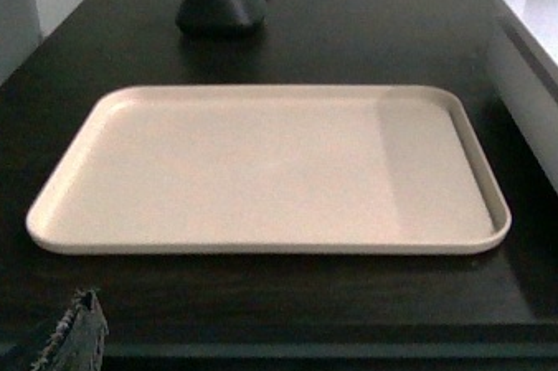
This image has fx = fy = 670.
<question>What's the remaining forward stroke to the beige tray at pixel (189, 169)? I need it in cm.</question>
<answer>33.7 cm</answer>
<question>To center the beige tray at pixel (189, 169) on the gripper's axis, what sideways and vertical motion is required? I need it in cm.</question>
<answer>left 9.4 cm / down 18.3 cm</answer>
